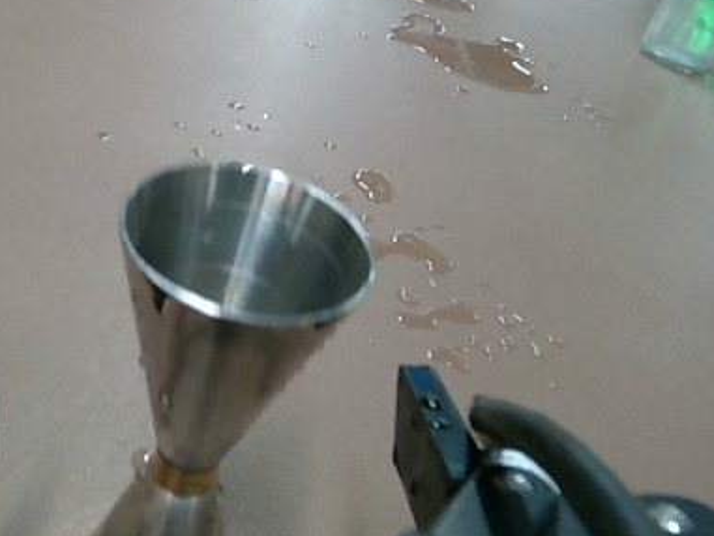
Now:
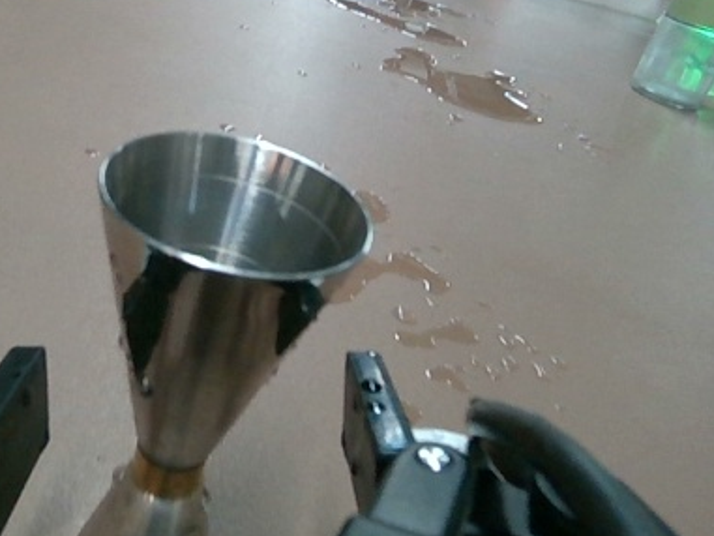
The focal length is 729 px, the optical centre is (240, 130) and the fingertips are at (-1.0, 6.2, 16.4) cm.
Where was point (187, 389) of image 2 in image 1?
[203, 408]
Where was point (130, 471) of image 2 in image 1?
[149, 469]
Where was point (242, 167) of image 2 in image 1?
[254, 195]
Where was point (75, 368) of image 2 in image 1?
[95, 354]
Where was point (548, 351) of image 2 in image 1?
[545, 330]
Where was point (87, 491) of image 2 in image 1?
[109, 476]
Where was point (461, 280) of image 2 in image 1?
[464, 259]
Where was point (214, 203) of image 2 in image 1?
[228, 228]
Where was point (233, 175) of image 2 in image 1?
[245, 201]
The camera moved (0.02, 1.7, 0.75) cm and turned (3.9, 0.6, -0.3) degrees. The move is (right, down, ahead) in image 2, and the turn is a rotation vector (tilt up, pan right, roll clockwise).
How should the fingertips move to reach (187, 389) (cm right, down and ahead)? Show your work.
In image 1: (203, 408)
Lens distortion: small
Corrected for the turn = (203, 408) rotated by (-3.9, -0.6, 0.3) degrees = (193, 466)
Disparity in y = 466 - 389 = 77 px
Pixels from centre = 466 - 130 = 336 px
Depth = (focal length * move down - pixels from centre * move ahead) / disparity = (729 * 1.7 - 336 * 0.75) / 77 = (1239.3 - 252) / 77 = 987.3 / 77 = 12.8 cm
Right of the camera = (x - centre x) * depth / focal length = (187 - 240) * 12.8 / 729 = -0.9 cm
Down from the camera = (y - centre y) * depth / focal length = (389 - 130) * 12.8 / 729 = 4.5 cm
From the fingertips = (right, down, depth) - fingertips = (-0.9, 4.5, 12.8) - (-1.0, 6.2, 16.4) = (0.1, -1.7, -3.6) cm
Between the fingers? no
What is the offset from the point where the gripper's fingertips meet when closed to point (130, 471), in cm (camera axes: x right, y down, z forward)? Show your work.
In image 1: (149, 469)
Lens distortion: small
Corrected for the turn = (149, 469) rotated by (-3.9, -0.6, 0.3) degrees = (136, 531)
Disparity in y = 531 - 471 = 60 px
Pixels from centre = 531 - 130 = 401 px
Depth = (focal length * move down - pixels from centre * move ahead) / disparity = (729 * 1.7 - 401 * 0.75) / 60 = (1239.3 - 300.75) / 60 = 938.55 / 60 = 15.6 cm
Right of the camera = (x - centre x) * depth / focal length = (130 - 240) * 15.6 / 729 = -2.4 cm
Down from the camera = (y - centre y) * depth / focal length = (471 - 130) * 15.6 / 729 = 7.3 cm
From the fingertips = (right, down, depth) - fingertips = (-2.4, 7.3, 15.6) - (-1.0, 6.2, 16.4) = (-1.4, 1.1, -0.8) cm
Between the fingers? maybe
